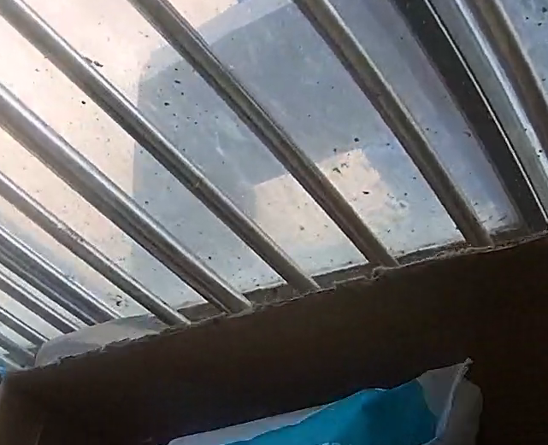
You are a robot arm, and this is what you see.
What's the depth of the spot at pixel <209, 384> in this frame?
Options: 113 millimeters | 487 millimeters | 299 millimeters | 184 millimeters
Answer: 184 millimeters
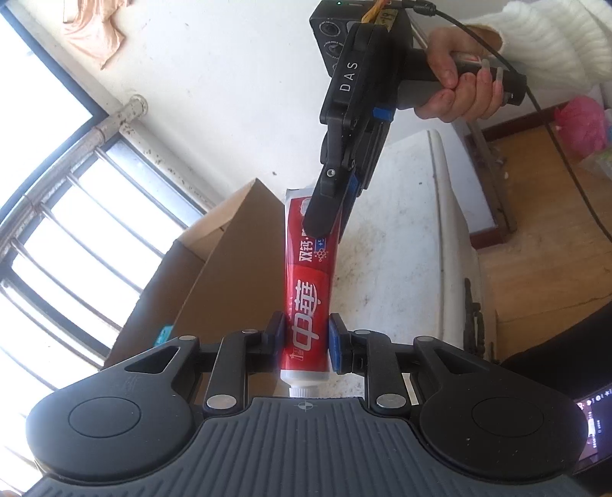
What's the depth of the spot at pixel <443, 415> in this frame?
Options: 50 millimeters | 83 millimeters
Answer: 50 millimeters
